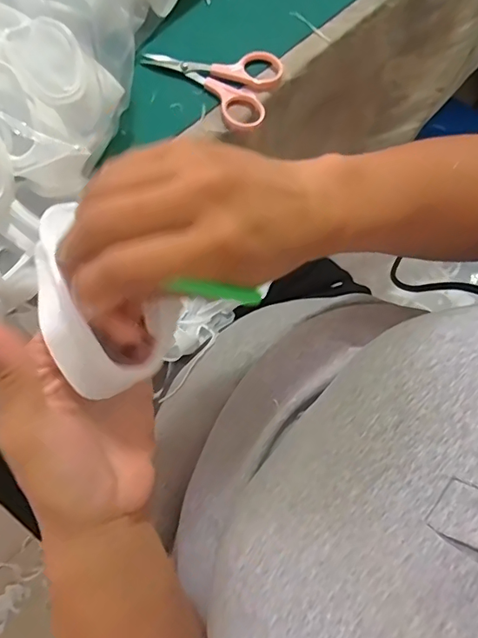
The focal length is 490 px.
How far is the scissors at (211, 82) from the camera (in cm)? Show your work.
Edge pixels: (142, 64), (280, 60)
Physical size across the line of sight: about 10.9 cm
Size in pixels = sqrt((280 - 142)^2 + (64 - 60)^2) = 138 px
Depth = focal length * physical size / size in pixels = 490 * 10.9 / 138 = 38.7 cm
